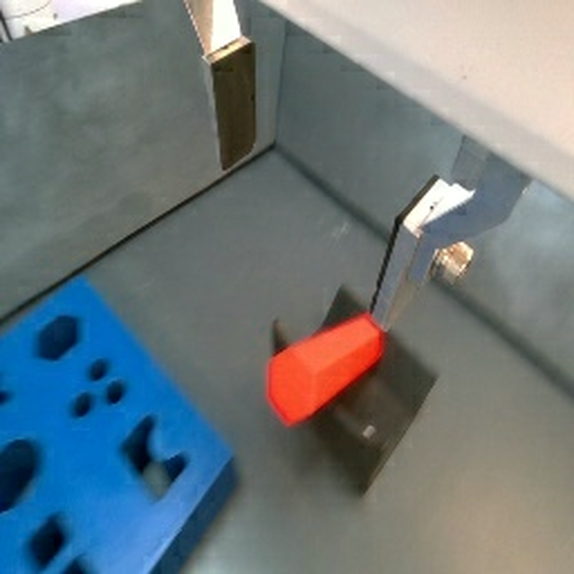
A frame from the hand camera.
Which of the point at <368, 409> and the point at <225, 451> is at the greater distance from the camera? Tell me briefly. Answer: It's the point at <368, 409>.
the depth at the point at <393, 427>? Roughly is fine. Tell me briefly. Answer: The depth is 34 cm.
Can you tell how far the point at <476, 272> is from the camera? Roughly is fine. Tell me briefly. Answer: About 41 cm.
